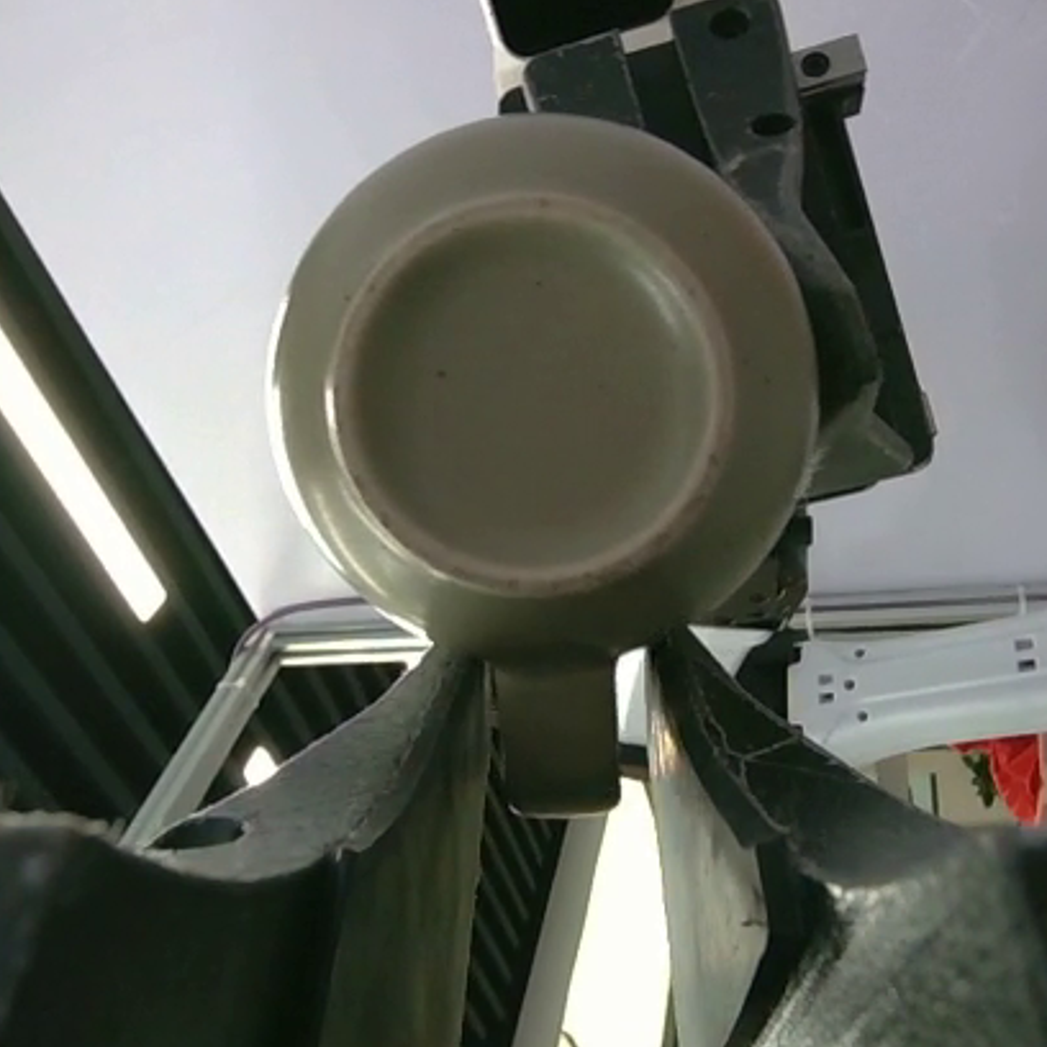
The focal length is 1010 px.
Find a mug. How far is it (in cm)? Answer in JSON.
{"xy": [545, 363], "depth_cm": 9.7}
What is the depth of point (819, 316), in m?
0.12
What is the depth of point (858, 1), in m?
0.59
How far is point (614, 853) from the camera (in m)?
3.51
